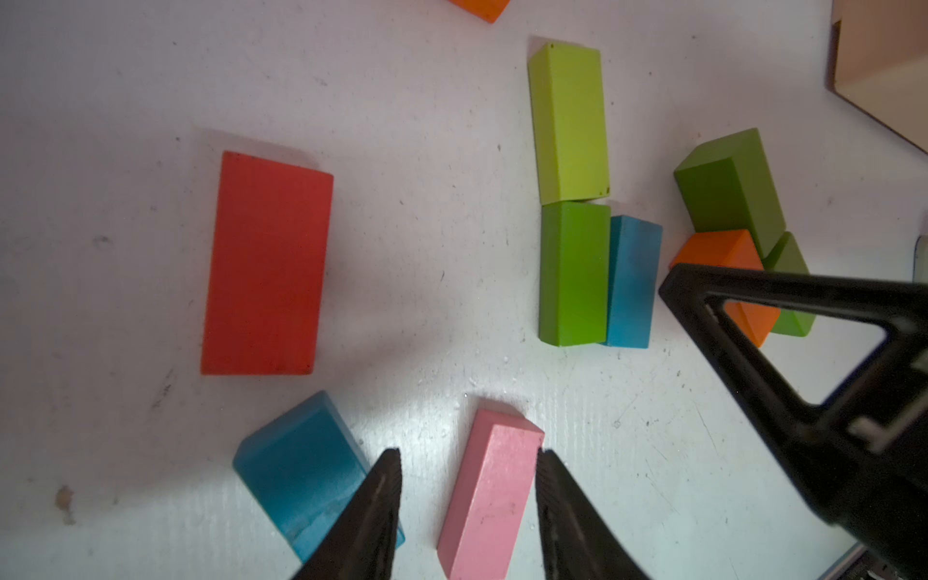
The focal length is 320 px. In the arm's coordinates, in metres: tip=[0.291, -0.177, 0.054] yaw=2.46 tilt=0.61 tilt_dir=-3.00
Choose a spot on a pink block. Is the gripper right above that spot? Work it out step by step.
Pink block: pixel (494, 491)
Spot straight below the gripper: (421, 412)
Gap right in the image ~ 0.027 m
Gap up in the image ~ -0.031 m
Image right, in the arm's axes = (cos(yaw), sin(yaw)) = (cos(2.46), sin(2.46)) = (-0.777, 0.630)
Image up, in the arm's axes = (-sin(yaw), cos(yaw)) = (-0.630, -0.777)
Move = gap right * image right + gap up * image up = 0.027 * (-0.777, 0.630) + (-0.031) * (-0.630, -0.777) = (-0.001, 0.041) m
Goal = tip + move = (0.291, -0.177) + (-0.001, 0.041) = (0.290, -0.136) m
Length of the move = sqrt((-0.001)**2 + 0.041**2) = 0.041 m
Lined up (within 0.02 m)? 0.041 >= 0.02, so no
